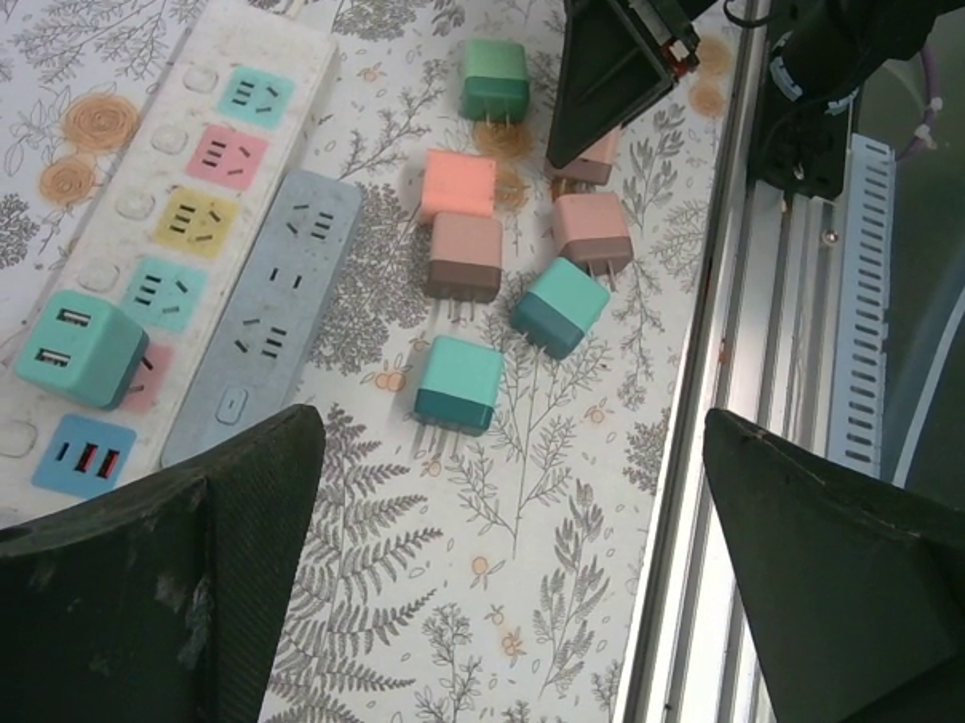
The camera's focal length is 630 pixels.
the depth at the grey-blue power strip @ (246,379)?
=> 309mm
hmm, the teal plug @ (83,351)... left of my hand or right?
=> left
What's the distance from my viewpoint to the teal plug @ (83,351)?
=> 254mm
